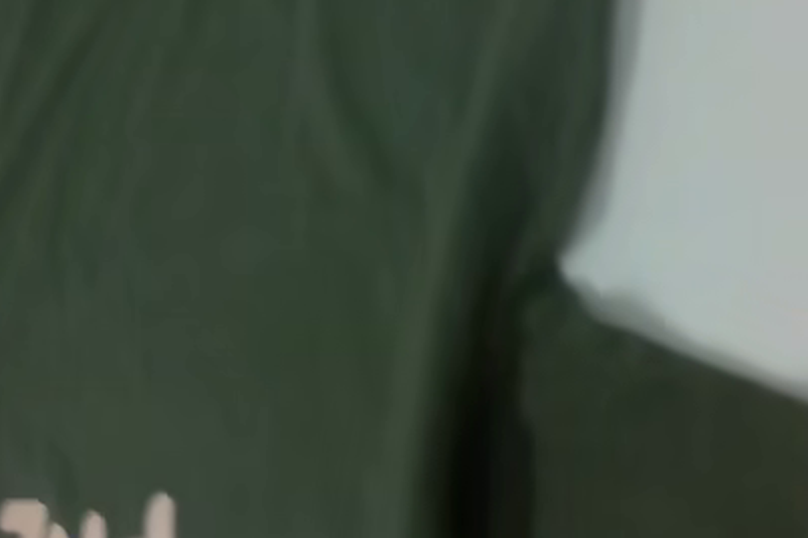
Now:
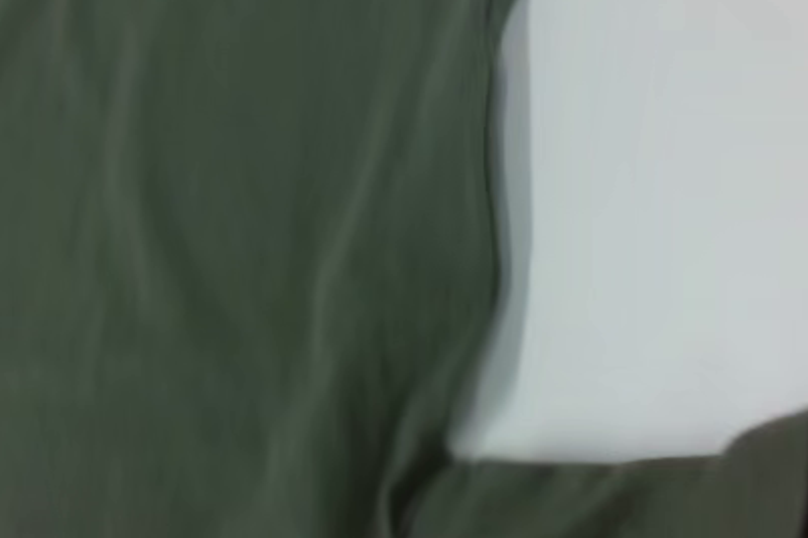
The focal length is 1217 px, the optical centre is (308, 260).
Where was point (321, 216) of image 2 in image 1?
[455, 82]
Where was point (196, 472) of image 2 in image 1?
[375, 302]
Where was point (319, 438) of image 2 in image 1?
[466, 260]
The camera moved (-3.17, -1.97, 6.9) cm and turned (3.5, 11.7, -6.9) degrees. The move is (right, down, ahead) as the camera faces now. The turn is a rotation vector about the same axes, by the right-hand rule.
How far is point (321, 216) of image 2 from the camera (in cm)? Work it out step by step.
Match in image 1: (455, 82)
Lens distortion: small
Without the rotation = (455, 82) rotated by (-3.5, -11.7, 6.9) degrees = (222, 162)
Shift in x = 222 - 321 = -99 px
Pixels from centre = 222 - 308 = -86 px
Depth = (focal length * move right - pixels from centre * move ahead) / shift = (1217 * (-3.17) - (-86) * 6.9) / (-99) = (-3857.89 - (-593.4)) / (-99) = -3264.49 / (-99) = 33.0 cm
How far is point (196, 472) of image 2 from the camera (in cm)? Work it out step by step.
Match in image 1: (375, 302)
Lens distortion: small
Without the rotation = (375, 302) rotated by (-3.5, -11.7, 6.9) degrees = (115, 370)
Shift in y = 370 - 472 = -102 px
Pixels from centre = 370 - 260 = 110 px
Depth = (focal length * move down - pixels from centre * move ahead) / shift = (1217 * (-1.97) - 110 * 6.9) / (-102) = (-2397.49 - 759) / (-102) = -3156.49 / (-102) = 30.9 cm
